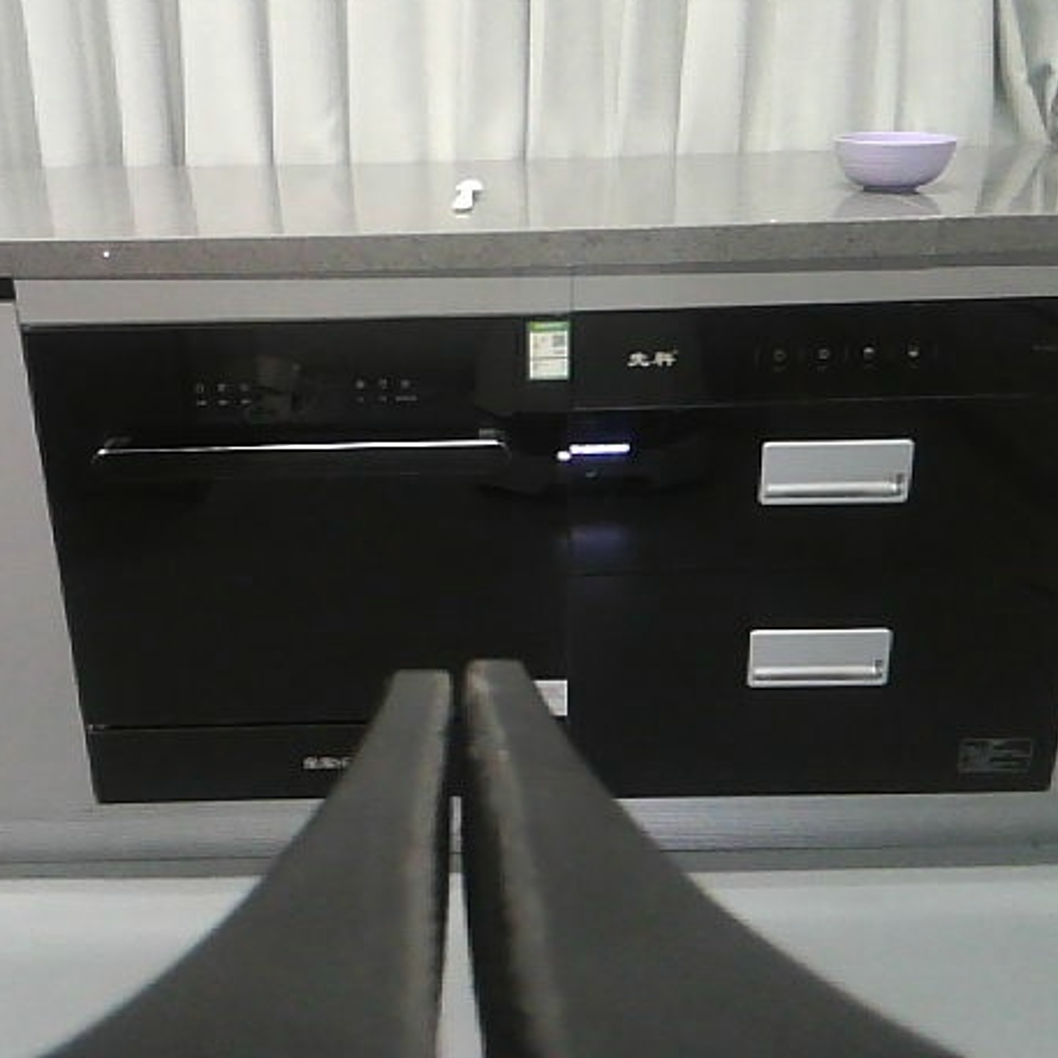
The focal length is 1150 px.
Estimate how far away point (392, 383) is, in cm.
124.8
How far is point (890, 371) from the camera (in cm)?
124.0
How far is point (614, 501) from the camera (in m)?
1.297
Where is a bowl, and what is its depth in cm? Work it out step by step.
Location: (883, 160)
Opposite edges: (897, 133), (897, 190)
Span in pixels = 190 - 133 = 57 px
True span ≈ 6.2 cm
Depth = focal length * true span / span in pixels = 1150 * 6.2 / 57 = 125.1 cm
